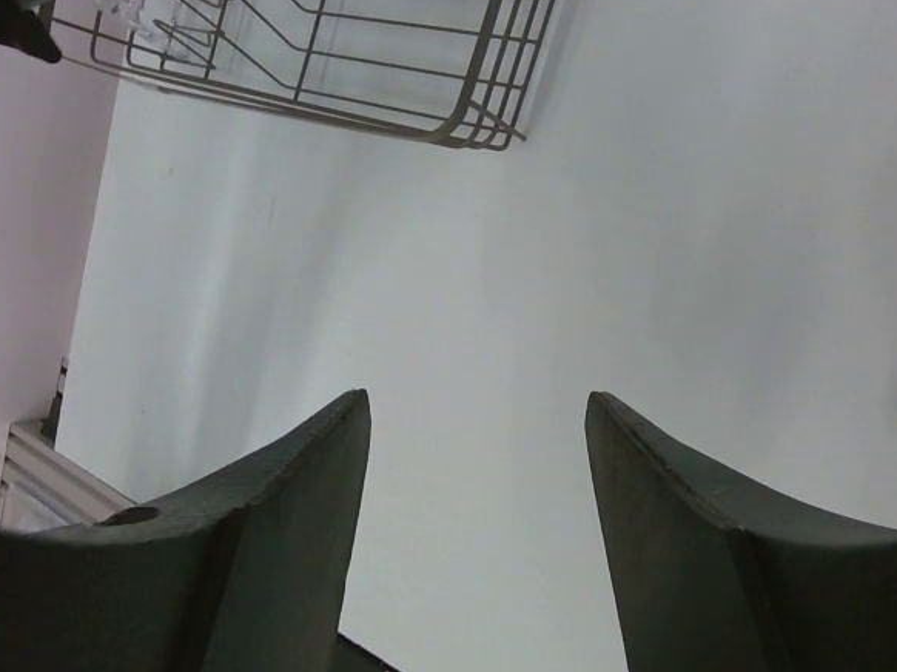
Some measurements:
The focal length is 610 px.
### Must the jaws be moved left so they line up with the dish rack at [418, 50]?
Yes.

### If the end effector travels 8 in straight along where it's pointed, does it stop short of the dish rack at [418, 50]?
Yes.

